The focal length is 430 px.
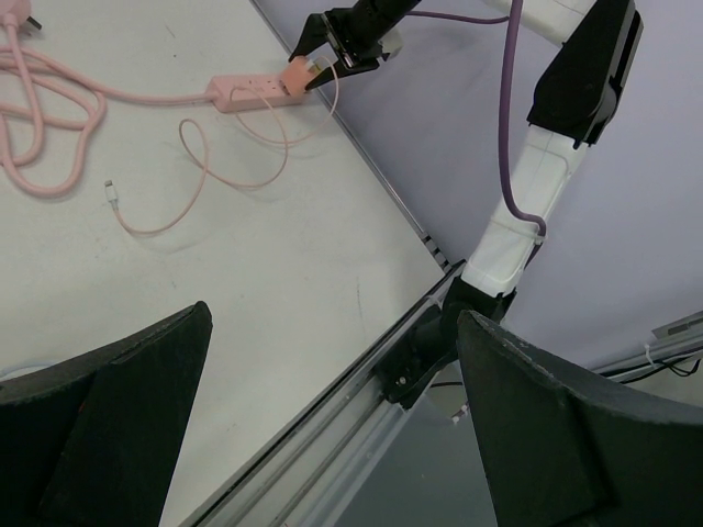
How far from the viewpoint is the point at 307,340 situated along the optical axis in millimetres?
502

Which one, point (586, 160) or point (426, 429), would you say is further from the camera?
point (586, 160)

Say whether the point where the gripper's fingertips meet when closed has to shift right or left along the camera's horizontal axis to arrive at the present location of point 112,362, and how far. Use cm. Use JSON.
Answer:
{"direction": "left", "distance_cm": 4.5}

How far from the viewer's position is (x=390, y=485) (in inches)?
18.81

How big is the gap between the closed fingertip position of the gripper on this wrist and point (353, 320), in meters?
0.42

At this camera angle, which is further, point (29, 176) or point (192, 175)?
point (192, 175)

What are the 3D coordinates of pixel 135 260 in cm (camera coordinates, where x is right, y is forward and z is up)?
(-20.7, 41.2, 0.5)

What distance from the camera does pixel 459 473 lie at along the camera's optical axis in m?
0.56

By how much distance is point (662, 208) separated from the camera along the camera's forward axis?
642mm

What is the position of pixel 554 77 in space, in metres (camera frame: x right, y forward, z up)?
(0.200, 0.417, 0.185)

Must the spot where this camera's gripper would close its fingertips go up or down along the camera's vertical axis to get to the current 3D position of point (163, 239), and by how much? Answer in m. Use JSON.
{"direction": "up", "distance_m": 0.045}

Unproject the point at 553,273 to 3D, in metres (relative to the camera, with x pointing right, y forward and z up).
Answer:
(0.360, 0.759, -0.013)

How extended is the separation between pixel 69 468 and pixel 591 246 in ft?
2.57

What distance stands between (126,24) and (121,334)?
0.43m

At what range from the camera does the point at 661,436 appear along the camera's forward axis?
51 mm

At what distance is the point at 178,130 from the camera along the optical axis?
52.9 centimetres

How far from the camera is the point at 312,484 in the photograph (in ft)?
1.38

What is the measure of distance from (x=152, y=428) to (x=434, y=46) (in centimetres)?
78.2

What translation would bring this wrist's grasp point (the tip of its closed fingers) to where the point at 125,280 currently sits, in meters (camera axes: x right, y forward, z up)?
(-0.202, 0.247, 0.005)

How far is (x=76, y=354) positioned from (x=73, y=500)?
314 millimetres

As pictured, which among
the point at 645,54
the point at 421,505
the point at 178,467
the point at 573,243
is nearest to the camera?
the point at 178,467

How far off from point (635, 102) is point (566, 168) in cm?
29.1

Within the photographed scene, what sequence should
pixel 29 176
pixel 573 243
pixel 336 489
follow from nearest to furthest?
1. pixel 29 176
2. pixel 336 489
3. pixel 573 243

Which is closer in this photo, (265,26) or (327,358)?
(327,358)

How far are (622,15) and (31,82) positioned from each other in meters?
0.56

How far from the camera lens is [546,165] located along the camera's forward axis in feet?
1.47

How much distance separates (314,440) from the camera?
1.466 feet
